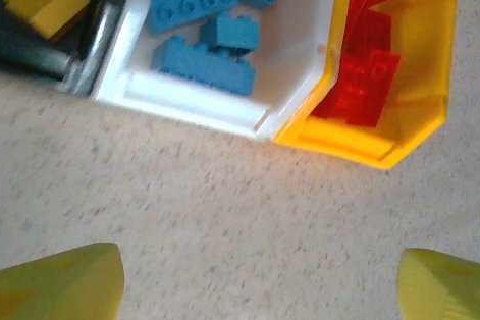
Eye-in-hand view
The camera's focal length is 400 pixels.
1. is it lined up with the white bin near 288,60 within 0.4 in or not
Reply YES or NO.
NO
2. How far is the small blue studded plastic brick near 175,58 beyond where the jaws currently end, along the gripper axis, in inches?
7 in
3. Should the TCP slide left or right to align with the small blue studded plastic brick near 175,58?
left
